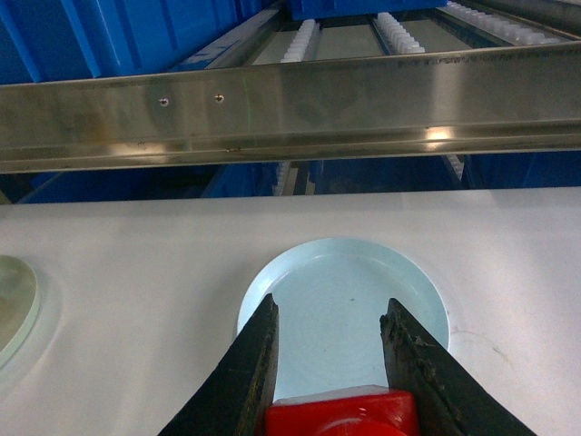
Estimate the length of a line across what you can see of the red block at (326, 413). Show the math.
Physical span: about 3.1 cm
Edge pixels: (266, 413), (416, 413)
Span in pixels = 416 - 266 = 150 px
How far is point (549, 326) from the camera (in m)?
0.32
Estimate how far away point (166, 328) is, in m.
0.36
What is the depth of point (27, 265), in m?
0.41
